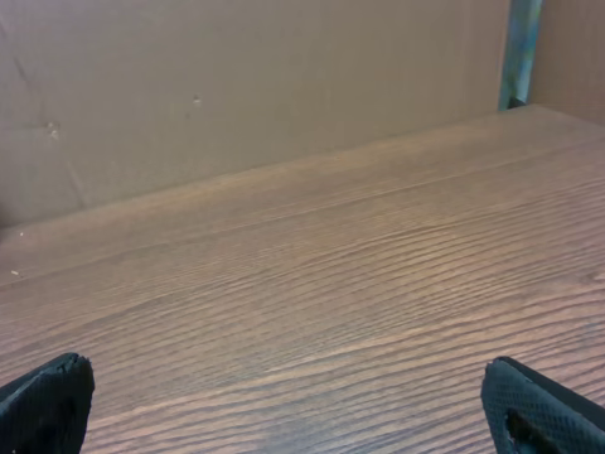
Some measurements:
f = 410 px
Please compare the spot at pixel 242,28 and the spot at pixel 44,355 and say which is nearer to the camera. Use a full sentence.
Of the spot at pixel 242,28 and the spot at pixel 44,355, nearest the camera position is the spot at pixel 44,355.
Give me the range from the camera to the spot at pixel 482,337. In centimetres, please. Use a full sentence.
From where the picture was taken, the spot at pixel 482,337 is about 29.9 cm away.
Quick one: depth of the spot at pixel 567,318, in centimetres? Use a full sentence.
In camera coordinates, the spot at pixel 567,318 has a depth of 30.3 cm.
